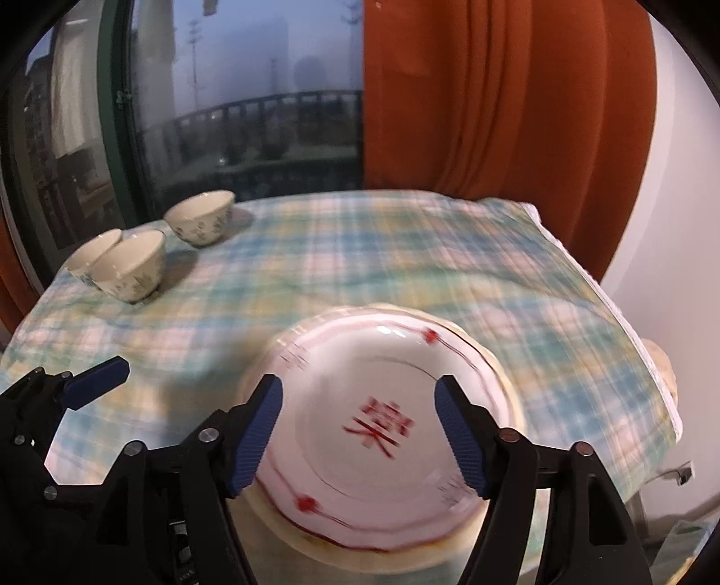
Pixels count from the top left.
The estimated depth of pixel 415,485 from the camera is 15cm.
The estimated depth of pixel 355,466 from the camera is 16cm.
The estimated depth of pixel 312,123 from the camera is 59cm.
